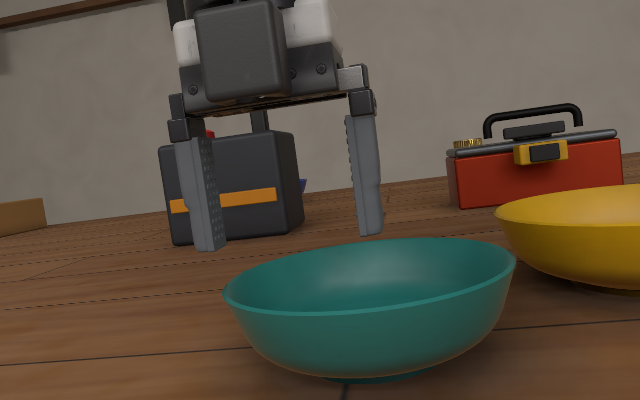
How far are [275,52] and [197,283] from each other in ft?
1.05

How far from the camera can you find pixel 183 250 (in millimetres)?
687

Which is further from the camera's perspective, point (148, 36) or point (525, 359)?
point (148, 36)

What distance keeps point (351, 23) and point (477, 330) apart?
3574 mm

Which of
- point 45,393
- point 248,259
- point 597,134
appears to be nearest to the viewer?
point 45,393

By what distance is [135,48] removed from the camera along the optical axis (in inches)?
149.13

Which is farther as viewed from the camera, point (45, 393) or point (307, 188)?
point (307, 188)

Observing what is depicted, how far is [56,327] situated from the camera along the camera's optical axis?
14.77 inches

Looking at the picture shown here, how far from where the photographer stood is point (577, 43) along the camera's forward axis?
130.04 inches

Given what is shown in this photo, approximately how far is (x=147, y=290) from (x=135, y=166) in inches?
144.62

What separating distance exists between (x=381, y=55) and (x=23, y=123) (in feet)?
9.52

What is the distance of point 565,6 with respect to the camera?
10.800ft

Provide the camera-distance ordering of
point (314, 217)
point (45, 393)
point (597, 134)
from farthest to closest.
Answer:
1. point (314, 217)
2. point (597, 134)
3. point (45, 393)

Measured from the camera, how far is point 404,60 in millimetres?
3487

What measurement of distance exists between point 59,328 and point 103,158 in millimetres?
3884

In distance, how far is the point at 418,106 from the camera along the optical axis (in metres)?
3.50

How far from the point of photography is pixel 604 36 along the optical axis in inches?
128.88

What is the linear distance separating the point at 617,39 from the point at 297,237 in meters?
3.46

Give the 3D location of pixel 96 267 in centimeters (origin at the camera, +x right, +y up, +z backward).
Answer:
(-28.9, -8.7, -64.1)

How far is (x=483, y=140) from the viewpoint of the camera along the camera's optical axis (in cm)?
345.8

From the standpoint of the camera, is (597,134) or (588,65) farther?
(588,65)

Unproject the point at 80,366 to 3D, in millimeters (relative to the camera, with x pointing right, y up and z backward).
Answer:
(-137, -96, -284)

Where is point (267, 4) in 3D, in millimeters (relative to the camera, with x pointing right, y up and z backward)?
(-20, 74, -186)
